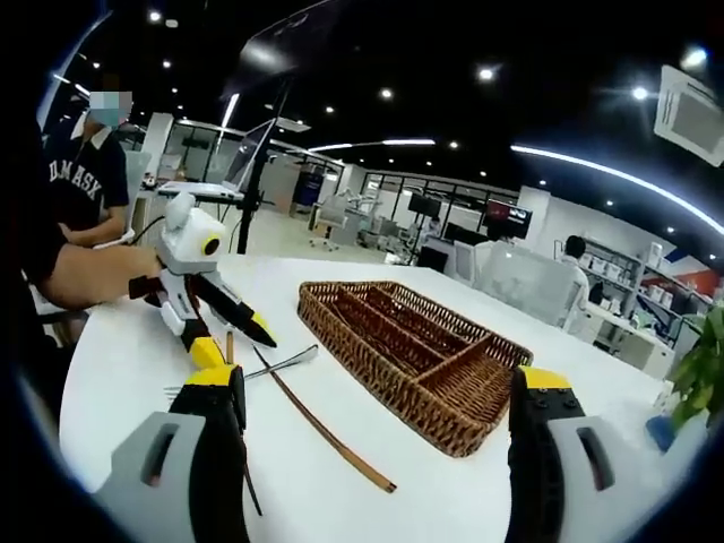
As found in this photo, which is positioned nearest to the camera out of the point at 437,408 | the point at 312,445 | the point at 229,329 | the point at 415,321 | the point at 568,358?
the point at 312,445

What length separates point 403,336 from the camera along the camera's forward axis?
40.5 cm

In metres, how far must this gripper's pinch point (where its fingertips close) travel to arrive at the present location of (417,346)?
0.28

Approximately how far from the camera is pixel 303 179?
523.8 centimetres

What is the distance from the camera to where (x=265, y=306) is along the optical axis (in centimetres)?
41.3

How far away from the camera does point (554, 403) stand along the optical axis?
0.06m

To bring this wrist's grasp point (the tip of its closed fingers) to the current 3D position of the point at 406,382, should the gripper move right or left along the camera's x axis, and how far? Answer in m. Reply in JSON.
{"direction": "right", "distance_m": 0.029}

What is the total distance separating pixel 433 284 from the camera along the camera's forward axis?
1.07m

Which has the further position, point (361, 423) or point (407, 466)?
point (361, 423)

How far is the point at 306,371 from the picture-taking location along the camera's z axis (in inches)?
11.42

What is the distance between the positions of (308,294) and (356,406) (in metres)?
0.21

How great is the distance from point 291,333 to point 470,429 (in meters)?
0.30

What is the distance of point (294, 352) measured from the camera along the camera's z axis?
319 mm

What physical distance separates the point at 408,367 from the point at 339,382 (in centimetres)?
12.0

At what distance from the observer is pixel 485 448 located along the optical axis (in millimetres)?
216

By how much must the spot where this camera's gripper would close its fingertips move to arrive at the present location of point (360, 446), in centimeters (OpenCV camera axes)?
(-2.5, 13.9, 7.0)

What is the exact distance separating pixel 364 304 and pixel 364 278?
1.154ft

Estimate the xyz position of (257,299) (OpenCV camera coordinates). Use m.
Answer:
(-0.226, 0.070, 0.424)

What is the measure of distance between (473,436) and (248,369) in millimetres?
274

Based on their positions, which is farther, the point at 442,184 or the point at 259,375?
the point at 442,184

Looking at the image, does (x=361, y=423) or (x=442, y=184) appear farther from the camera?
(x=442, y=184)

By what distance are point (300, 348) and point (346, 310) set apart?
15.2 centimetres

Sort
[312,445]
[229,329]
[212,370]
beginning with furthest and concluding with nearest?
[229,329] > [312,445] > [212,370]

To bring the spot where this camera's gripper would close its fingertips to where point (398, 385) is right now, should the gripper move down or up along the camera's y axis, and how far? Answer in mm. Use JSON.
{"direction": "down", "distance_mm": 95}

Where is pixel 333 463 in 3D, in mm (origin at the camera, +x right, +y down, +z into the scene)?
(-38, 191, 166)

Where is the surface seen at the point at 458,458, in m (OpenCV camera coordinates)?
(0.101, 0.232, 0.198)

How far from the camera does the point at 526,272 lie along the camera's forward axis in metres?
0.95
